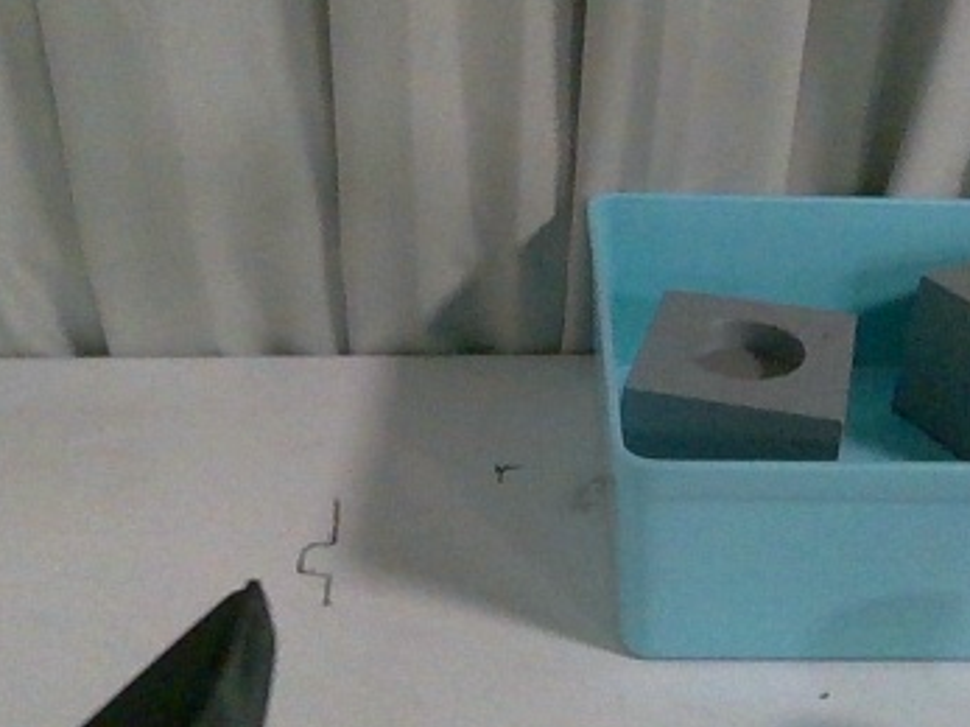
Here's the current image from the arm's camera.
With the gripper as reference, the blue box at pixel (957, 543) sits to the right.
Moving straight along its axis, the tool tip reaches the level of the blue box after 9.3 inches.
